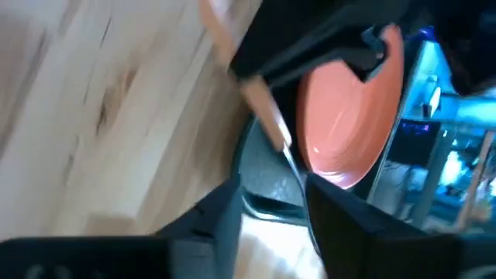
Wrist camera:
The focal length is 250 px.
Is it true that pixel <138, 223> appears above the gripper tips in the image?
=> No.
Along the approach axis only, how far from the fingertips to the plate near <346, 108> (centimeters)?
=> 27.0 centimeters more.
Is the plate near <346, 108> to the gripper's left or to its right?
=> It's right for the plate near <346, 108>.
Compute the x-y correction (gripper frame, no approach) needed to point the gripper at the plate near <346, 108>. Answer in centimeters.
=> You'd move 12.8 centimeters to the right and 3.1 centimeters down.
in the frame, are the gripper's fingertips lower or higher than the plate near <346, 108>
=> The gripper's fingertips are lower in the frame.
